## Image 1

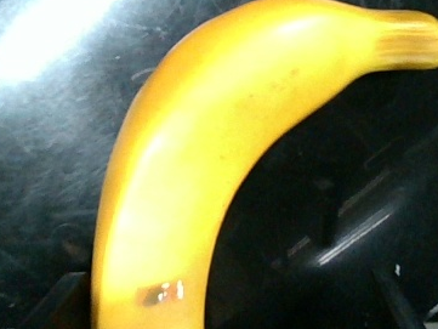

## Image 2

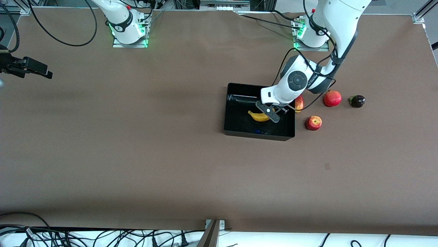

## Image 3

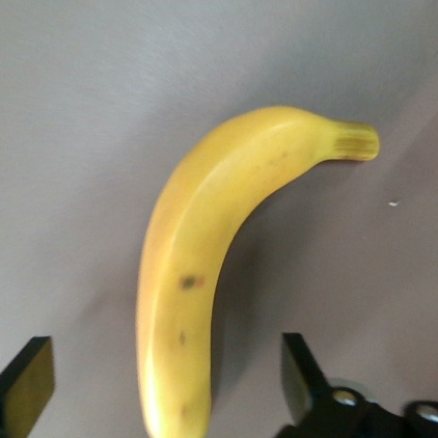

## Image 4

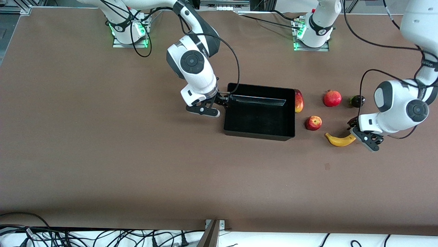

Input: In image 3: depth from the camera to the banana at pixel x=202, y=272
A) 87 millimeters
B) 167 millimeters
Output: B) 167 millimeters
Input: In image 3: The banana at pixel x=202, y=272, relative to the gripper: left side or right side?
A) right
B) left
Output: A) right
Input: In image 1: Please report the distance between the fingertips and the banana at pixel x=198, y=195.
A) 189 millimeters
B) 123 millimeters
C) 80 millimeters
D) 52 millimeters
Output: D) 52 millimeters
